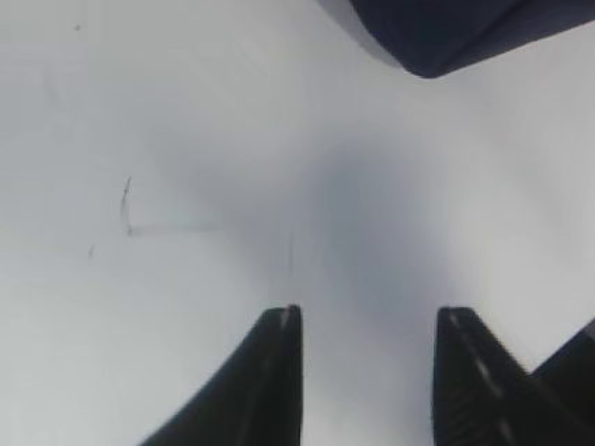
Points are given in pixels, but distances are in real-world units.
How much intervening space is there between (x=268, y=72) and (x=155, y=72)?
4.3 cm

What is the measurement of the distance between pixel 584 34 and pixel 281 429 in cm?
26.2

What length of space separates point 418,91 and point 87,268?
0.481 feet

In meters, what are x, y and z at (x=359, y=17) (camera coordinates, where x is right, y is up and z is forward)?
(0.025, 0.083, 0.274)

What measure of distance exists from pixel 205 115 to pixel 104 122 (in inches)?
1.44

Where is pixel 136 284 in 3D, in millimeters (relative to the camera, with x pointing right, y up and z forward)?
(-60, -22, 268)

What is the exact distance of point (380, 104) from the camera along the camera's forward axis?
0.280 meters

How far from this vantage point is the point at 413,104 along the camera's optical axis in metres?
0.282

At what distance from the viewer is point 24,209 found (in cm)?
26.0

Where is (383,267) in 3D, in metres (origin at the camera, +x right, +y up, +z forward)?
(0.036, -0.018, 0.284)

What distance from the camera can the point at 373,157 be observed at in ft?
0.920

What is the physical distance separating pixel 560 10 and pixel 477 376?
152mm

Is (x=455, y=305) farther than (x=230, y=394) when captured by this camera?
Yes

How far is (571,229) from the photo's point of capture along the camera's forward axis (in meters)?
0.300

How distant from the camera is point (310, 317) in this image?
28.1cm

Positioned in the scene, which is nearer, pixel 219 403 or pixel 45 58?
pixel 219 403

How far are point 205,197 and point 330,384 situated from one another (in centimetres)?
9.2

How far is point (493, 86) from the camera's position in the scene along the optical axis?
289 millimetres

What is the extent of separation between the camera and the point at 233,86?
26.9 cm

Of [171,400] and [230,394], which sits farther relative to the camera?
[171,400]

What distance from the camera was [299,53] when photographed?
27.3cm
